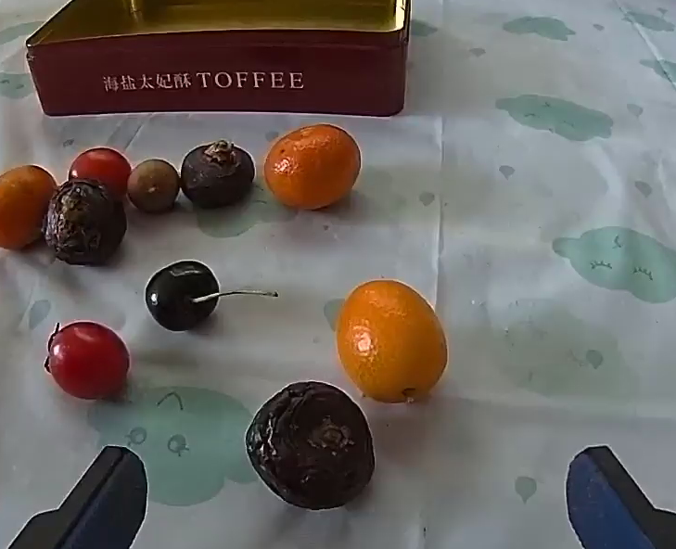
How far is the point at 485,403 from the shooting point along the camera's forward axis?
19.1 cm

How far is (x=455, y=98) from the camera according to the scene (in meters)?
0.329

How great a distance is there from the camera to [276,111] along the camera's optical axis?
31.7 cm

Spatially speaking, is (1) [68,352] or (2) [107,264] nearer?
(1) [68,352]

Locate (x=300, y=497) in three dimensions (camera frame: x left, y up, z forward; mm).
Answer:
(11, -64, 154)

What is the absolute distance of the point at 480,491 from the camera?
0.169 m

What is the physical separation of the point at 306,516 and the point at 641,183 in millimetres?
243

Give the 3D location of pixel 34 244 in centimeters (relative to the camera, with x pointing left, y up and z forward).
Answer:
(14.5, 1.5, 24.6)

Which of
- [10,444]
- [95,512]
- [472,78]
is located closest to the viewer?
[95,512]

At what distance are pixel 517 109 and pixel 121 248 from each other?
23.6 cm

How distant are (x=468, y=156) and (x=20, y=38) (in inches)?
16.51

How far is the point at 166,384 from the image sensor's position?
197 millimetres

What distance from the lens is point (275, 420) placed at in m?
0.158

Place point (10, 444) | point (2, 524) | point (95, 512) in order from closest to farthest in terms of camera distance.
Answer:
point (95, 512), point (2, 524), point (10, 444)

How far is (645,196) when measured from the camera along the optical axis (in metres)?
0.270

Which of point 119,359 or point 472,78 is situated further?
point 472,78

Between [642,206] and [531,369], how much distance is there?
0.128m

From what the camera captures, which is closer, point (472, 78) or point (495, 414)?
point (495, 414)

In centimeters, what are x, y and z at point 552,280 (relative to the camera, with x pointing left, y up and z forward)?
(-9.0, -0.2, 22.9)

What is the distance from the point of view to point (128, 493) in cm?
10.2

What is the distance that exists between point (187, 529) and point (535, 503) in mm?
111

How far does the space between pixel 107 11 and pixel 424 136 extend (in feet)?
0.942

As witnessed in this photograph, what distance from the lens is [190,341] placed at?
210mm
